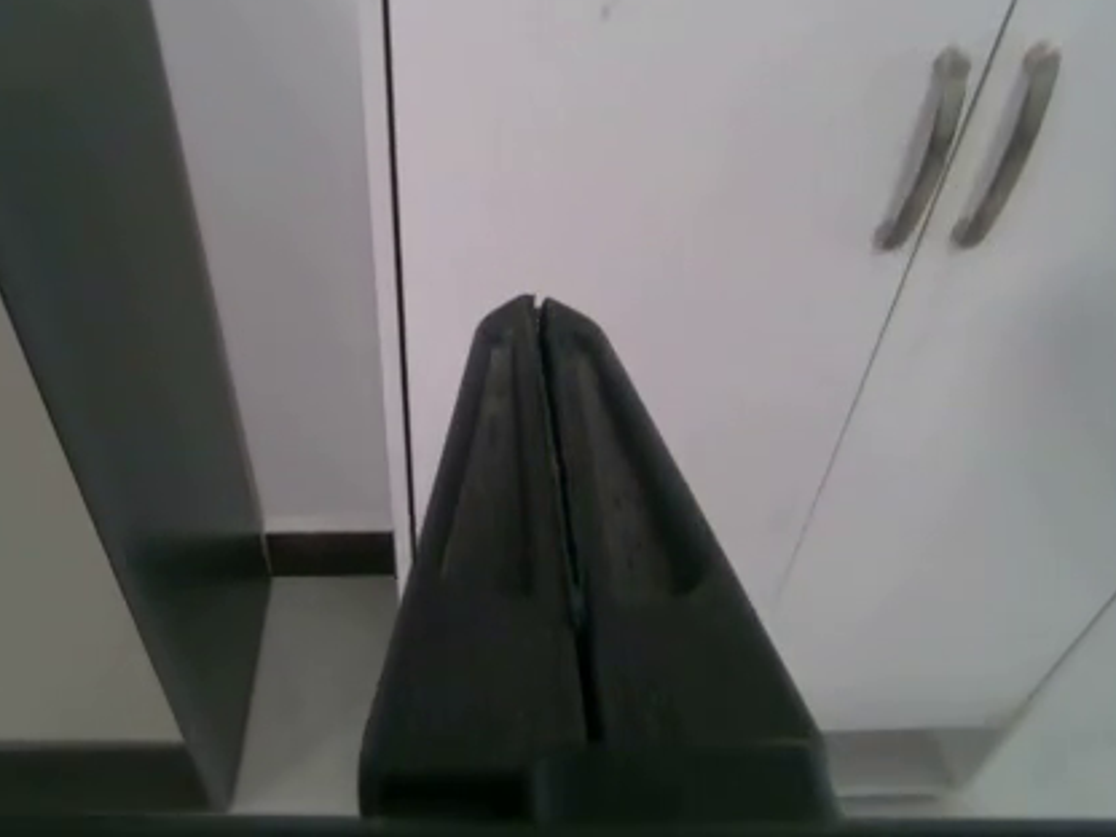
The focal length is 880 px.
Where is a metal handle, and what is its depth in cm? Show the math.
Location: (972, 229)
Opposite edges: (969, 248), (1051, 47)
Apparent span = √((1051 − 969)² + (248 − 47)²) = 217 px
True span ≈ 7.8 cm
Depth = focal length × true span / apparent span = 880 × 7.8 / 217 = 31.6 cm
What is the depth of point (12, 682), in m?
0.540
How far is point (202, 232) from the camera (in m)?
0.600
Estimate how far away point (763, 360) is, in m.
0.390
